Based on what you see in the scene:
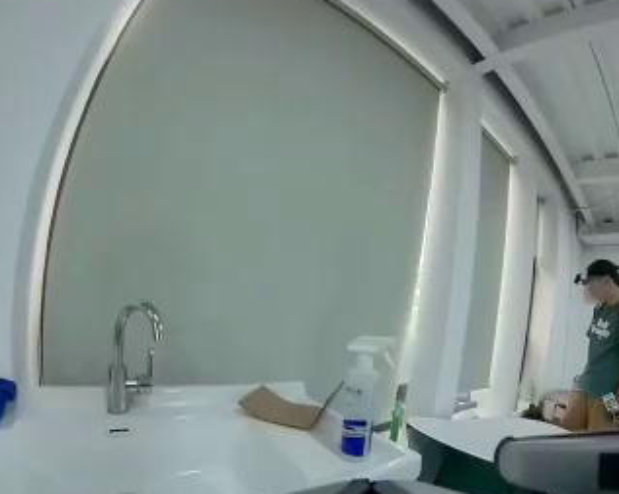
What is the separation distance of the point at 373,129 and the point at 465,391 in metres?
1.765

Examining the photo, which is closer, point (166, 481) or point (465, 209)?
point (166, 481)

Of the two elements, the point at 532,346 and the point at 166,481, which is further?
the point at 532,346

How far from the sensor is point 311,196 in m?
1.208

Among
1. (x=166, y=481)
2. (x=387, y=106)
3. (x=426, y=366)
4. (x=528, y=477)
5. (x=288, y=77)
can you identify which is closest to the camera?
(x=528, y=477)

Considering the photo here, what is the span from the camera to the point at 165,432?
1.771ft

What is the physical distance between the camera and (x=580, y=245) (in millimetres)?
2976

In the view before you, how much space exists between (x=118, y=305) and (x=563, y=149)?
3451mm

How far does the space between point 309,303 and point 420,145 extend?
3.683 ft

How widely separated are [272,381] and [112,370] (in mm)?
593

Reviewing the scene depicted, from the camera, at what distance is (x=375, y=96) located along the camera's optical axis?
4.807 feet

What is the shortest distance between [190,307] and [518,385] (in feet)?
7.887

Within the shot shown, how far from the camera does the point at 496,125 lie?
2.024 metres

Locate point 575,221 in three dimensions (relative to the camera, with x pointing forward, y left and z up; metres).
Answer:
(2.945, -3.309, 0.564)

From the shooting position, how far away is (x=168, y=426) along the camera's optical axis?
56.1 centimetres

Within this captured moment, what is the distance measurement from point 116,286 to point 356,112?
119.1 cm

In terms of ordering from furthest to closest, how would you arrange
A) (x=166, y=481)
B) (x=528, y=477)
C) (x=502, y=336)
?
(x=502, y=336)
(x=166, y=481)
(x=528, y=477)

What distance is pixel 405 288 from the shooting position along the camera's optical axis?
145.3cm

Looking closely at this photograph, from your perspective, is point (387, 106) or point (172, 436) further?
point (387, 106)

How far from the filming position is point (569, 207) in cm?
280.6

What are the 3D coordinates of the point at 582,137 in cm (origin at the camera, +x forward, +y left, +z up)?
(209.9, -241.8, 123.1)

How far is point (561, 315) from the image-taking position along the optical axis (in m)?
2.387

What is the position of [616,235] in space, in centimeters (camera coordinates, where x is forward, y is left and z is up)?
(259.9, -375.9, 45.8)
